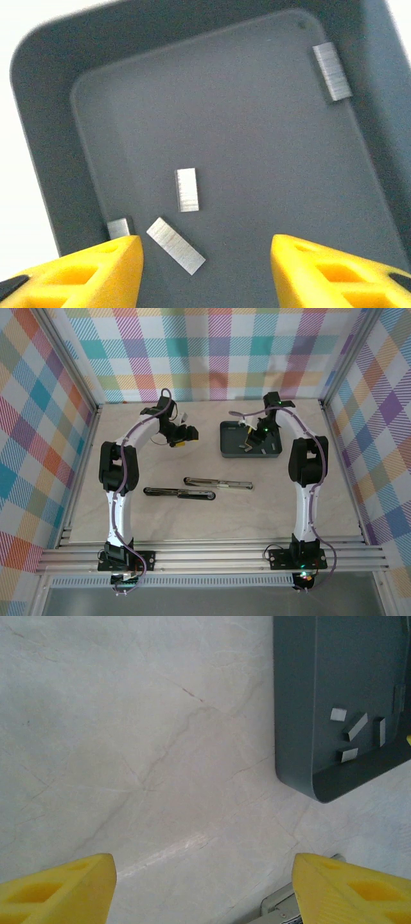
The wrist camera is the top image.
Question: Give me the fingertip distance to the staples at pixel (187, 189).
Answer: approx. 6.2 cm

